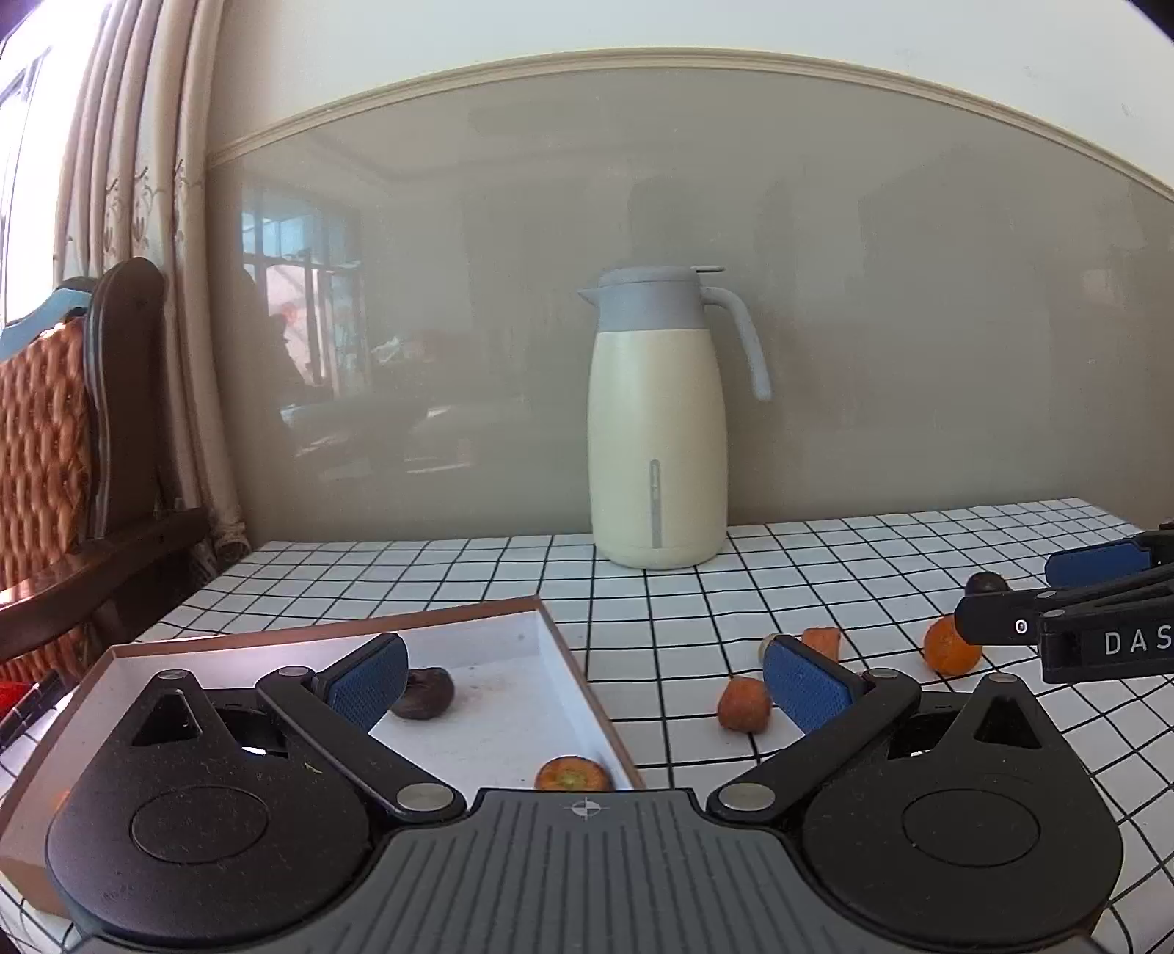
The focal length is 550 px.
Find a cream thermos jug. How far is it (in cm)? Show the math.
Location: (654, 402)
Edge pixels: (670, 267), (687, 565)
Size in pixels = √((687 − 670)² + (565 − 267)²) = 298 px
Actual size ≈ 26.5 cm
Distance = focal length × actual size ÷ size in pixels = 550 × 26.5 ÷ 298 = 48.9 cm
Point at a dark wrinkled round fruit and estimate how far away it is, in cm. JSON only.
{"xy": [430, 690], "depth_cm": 29.8}
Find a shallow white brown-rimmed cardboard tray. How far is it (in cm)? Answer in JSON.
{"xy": [523, 707], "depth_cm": 31.4}
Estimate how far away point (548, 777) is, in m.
0.228
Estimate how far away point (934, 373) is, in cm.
55.9
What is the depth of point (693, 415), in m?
0.464
